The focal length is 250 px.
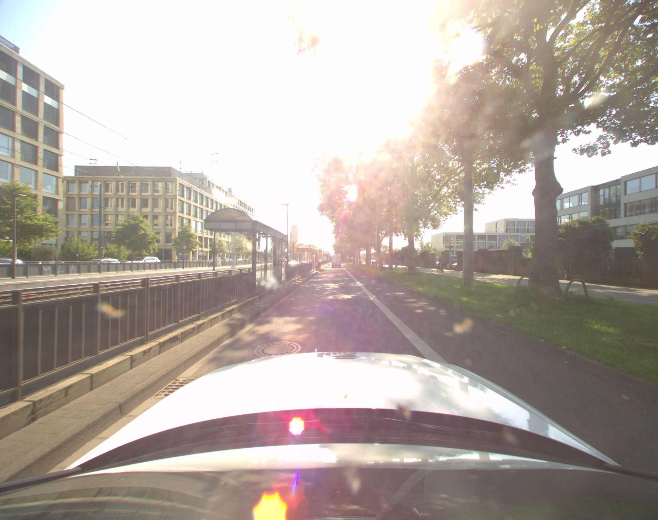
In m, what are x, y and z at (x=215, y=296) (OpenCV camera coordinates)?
(-2.71, 0.85, 5.63)

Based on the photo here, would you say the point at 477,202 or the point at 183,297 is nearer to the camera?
the point at 183,297

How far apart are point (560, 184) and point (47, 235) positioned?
3879 cm

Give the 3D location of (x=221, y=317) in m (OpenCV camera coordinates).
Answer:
(-2.58, 1.33, 5.67)

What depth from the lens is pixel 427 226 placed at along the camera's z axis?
31027 mm

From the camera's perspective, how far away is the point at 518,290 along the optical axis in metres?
8.56

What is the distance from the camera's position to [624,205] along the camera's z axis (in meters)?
42.5

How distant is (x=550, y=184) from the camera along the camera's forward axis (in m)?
8.07

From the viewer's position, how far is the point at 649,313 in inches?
231

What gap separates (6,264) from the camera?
1328 centimetres

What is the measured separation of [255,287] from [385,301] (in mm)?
4542

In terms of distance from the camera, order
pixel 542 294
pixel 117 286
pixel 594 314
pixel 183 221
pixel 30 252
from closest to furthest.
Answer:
pixel 594 314
pixel 542 294
pixel 117 286
pixel 30 252
pixel 183 221

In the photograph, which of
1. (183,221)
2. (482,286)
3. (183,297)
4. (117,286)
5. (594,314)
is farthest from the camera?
(183,221)

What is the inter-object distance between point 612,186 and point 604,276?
1911 inches

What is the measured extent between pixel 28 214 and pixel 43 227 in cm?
172

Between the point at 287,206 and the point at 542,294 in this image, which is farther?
the point at 287,206

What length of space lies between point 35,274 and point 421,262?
45075 mm

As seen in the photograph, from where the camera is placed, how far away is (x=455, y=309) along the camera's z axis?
22.8 feet

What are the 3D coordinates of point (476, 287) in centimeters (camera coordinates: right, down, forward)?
(677, 134, 1164)

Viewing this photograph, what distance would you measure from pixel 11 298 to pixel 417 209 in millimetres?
29208

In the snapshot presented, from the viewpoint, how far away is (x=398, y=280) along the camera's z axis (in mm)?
14818

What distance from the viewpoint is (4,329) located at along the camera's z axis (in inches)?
80.4

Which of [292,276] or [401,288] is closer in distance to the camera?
[401,288]
